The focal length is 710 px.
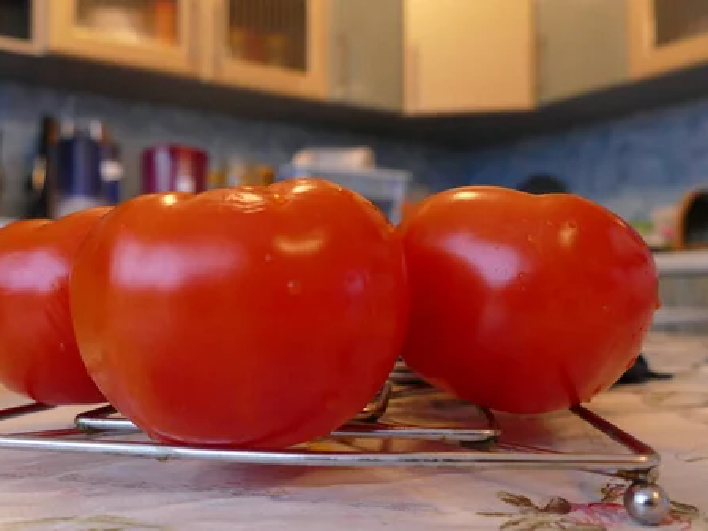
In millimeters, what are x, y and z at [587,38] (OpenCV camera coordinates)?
(698, -681, 2172)

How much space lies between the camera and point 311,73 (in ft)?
7.07

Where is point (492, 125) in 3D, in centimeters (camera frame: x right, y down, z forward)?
(50, -51, 260)

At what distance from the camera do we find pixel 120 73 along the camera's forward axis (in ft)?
6.20

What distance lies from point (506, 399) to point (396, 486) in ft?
0.24

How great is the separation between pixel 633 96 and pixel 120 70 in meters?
1.53

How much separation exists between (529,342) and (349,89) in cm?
205

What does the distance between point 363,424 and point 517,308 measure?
0.26ft

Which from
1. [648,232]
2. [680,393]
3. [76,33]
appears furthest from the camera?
[648,232]

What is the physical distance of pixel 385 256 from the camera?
243 millimetres

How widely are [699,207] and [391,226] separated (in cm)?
205

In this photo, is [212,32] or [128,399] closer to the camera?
[128,399]

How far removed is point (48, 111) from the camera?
204cm

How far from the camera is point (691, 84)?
210 cm

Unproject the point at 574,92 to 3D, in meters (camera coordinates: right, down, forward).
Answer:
(0.68, -0.53, 2.22)

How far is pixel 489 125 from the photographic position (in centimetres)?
260

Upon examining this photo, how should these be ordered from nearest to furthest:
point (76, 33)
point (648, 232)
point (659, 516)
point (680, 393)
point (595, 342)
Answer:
1. point (659, 516)
2. point (595, 342)
3. point (680, 393)
4. point (76, 33)
5. point (648, 232)

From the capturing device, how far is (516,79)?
2.33 meters

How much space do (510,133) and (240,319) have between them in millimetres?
2620

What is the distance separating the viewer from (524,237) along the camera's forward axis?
282 mm

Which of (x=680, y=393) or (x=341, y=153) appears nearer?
(x=680, y=393)

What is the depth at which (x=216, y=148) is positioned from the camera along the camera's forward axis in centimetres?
235

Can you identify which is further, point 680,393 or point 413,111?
point 413,111
